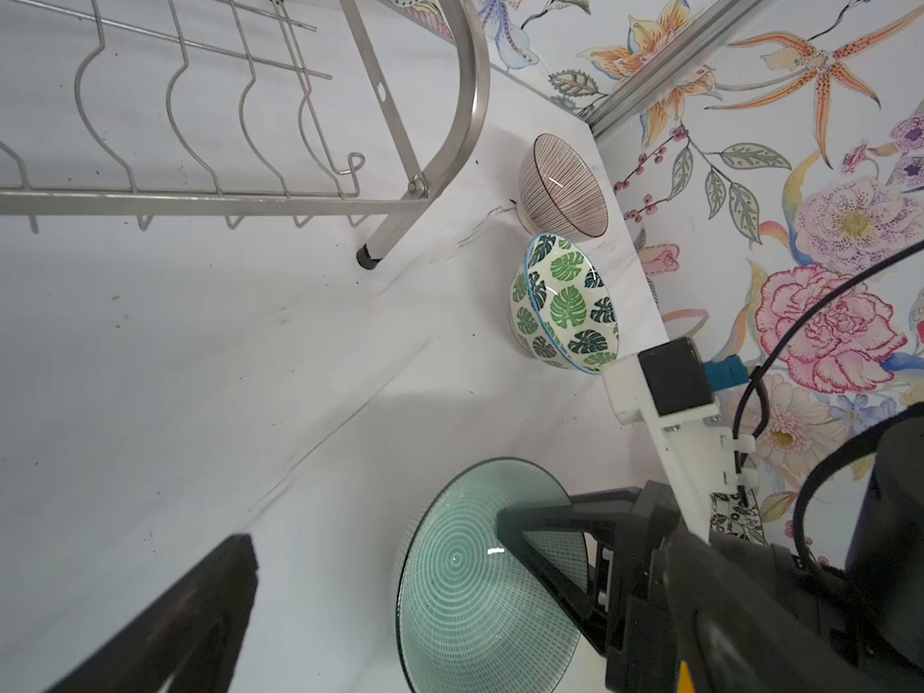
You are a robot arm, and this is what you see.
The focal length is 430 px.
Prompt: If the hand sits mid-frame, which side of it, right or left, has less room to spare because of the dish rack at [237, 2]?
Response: left

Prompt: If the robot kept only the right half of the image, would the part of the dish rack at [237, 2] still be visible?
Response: no

